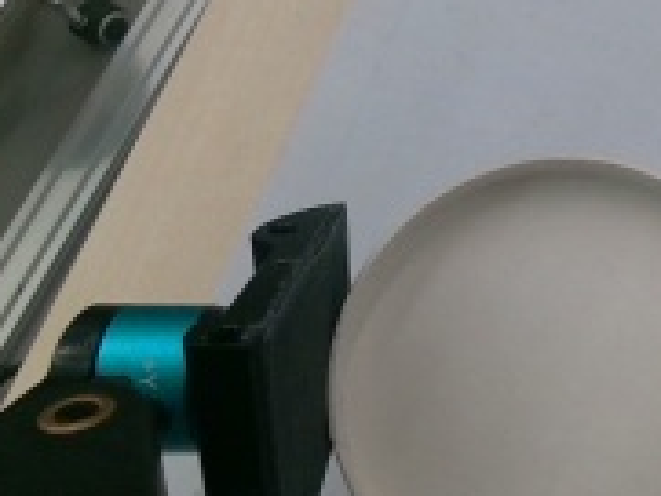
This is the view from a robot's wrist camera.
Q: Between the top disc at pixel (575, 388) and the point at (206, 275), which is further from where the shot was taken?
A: The point at (206, 275)
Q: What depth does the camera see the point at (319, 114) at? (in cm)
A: About 34.6 cm
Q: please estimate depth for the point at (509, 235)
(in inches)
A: About 3.1 in
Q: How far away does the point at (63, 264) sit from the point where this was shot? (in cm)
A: About 112.4 cm
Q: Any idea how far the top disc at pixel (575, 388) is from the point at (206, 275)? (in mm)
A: About 290 mm
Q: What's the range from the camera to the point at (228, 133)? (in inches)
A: About 14.9 in
